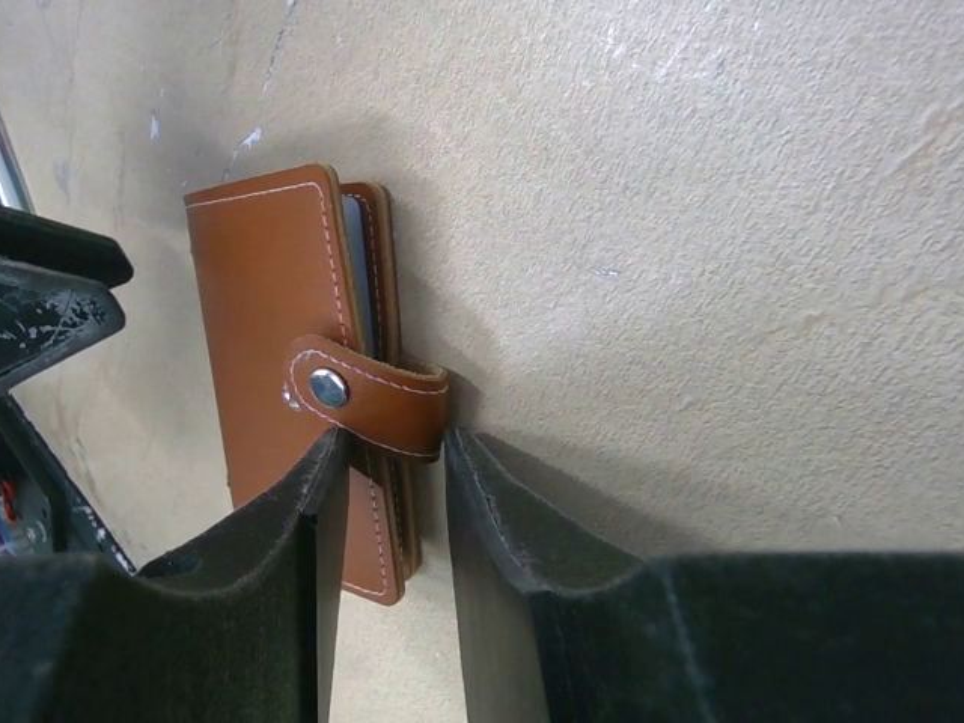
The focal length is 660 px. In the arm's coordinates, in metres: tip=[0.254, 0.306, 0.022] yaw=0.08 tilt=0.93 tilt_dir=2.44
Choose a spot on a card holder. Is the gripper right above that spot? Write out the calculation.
Card holder: pixel (298, 305)
Spot straight below the gripper: (395, 439)
Gap right in the picture ~ -0.025 m
Gap up in the picture ~ 0.028 m
Picture right, in the arm's axes = (cos(yaw), sin(yaw)) = (cos(0.08), sin(0.08)) = (0.997, 0.080)
Picture up, in the arm's axes = (-sin(yaw), cos(yaw)) = (-0.080, 0.997)
Move = gap right * picture right + gap up * picture up = -0.025 * (0.997, 0.080) + 0.028 * (-0.080, 0.997) = (-0.027, 0.026) m
New position = tip + move = (0.254, 0.306) + (-0.027, 0.026) = (0.227, 0.332) m
Distance to move = sqrt((-0.027)**2 + 0.026**2) = 0.037 m
Lined up (within 0.02 m)? 0.037 >= 0.02, so no
